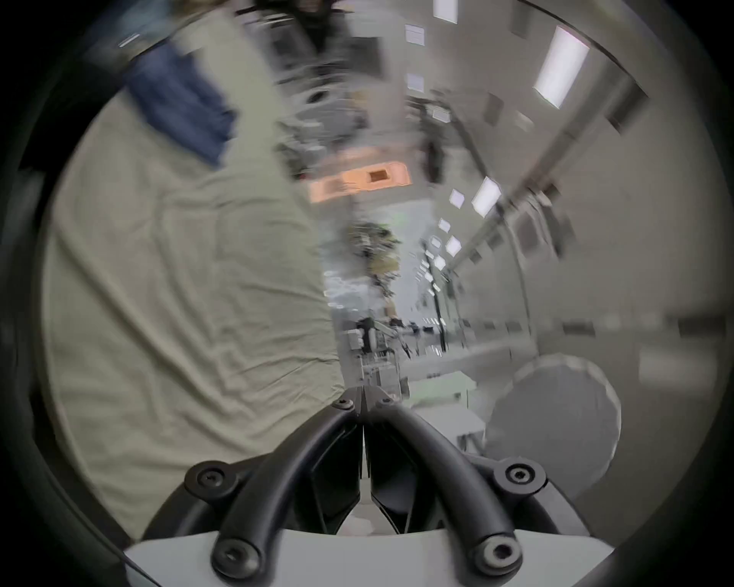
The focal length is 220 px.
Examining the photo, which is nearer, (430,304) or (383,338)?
(383,338)

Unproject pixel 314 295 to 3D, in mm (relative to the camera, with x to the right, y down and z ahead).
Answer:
(-249, 9, 993)

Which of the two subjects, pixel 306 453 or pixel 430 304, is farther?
pixel 430 304

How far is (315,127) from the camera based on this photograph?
86.4cm

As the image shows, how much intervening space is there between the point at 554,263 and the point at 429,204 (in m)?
5.50

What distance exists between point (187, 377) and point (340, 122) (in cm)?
297.2

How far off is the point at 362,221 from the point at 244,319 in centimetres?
733.8

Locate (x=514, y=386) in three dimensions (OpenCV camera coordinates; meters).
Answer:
(0.875, 0.550, 1.025)

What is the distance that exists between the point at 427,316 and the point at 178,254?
7.63 metres

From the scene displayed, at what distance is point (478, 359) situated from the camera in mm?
5656

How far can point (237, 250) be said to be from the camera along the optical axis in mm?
459

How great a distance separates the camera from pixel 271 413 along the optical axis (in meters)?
0.48

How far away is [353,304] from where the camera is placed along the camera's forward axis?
195.57 inches

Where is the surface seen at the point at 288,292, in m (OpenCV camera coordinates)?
(-0.275, -0.007, 0.727)

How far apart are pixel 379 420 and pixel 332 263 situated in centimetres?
372.1

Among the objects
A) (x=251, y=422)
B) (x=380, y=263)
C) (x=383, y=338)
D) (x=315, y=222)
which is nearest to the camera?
(x=251, y=422)

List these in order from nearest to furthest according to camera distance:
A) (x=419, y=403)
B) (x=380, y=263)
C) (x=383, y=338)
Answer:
1. (x=419, y=403)
2. (x=383, y=338)
3. (x=380, y=263)

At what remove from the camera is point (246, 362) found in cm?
43.5

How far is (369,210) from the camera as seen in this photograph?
23.779ft

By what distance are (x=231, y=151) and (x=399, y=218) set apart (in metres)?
7.51

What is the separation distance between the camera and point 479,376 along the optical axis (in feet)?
18.09

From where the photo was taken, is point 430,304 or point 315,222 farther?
point 430,304

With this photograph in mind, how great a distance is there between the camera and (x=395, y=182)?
698.8 cm
